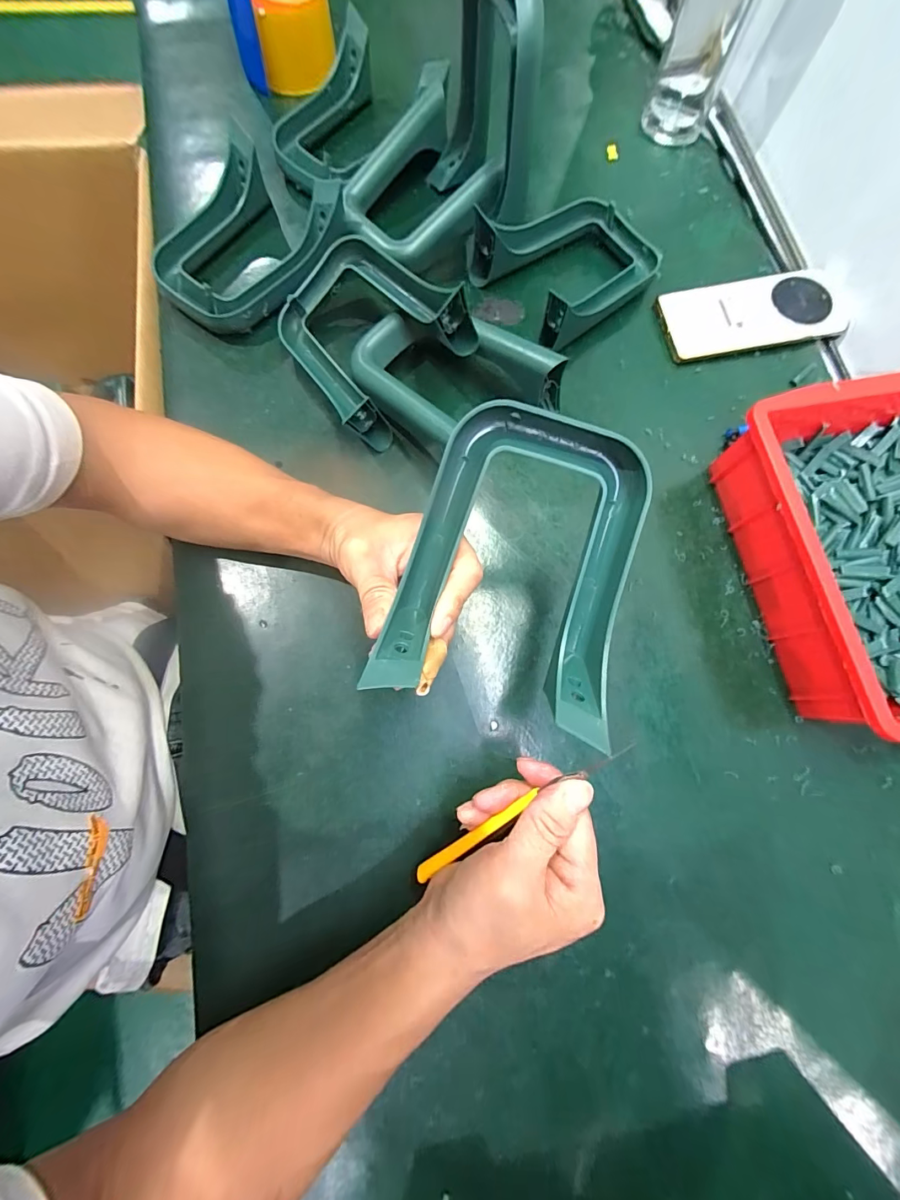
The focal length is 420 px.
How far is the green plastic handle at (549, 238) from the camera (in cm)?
39.6
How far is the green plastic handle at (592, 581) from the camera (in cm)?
22.9
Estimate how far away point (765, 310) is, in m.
0.396
